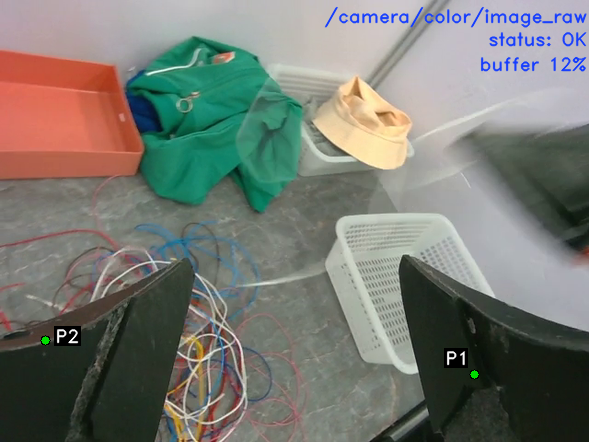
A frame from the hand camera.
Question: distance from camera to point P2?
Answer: 6.8 cm

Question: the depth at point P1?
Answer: 8.5 cm

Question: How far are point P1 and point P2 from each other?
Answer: 9.3 cm

